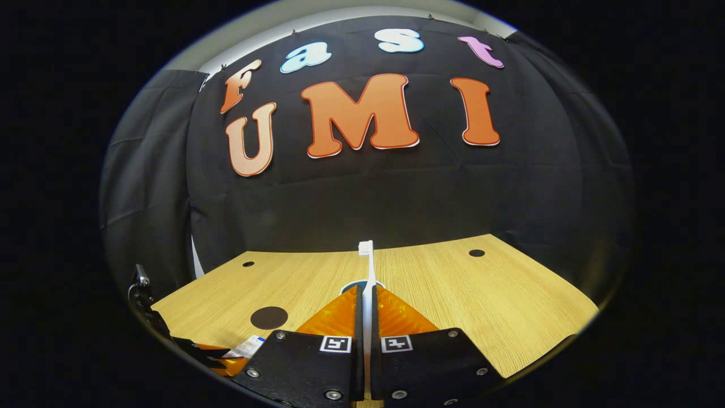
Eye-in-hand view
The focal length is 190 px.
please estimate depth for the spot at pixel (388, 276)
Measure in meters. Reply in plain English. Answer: 0.439 m.
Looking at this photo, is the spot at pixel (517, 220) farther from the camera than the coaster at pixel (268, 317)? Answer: yes
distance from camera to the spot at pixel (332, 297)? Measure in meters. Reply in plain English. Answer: Roughly 0.371 m from the viewpoint.
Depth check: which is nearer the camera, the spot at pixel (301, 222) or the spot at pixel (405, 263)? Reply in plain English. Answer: The spot at pixel (405, 263).
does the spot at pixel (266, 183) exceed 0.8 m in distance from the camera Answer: no
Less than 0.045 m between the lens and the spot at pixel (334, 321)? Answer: no
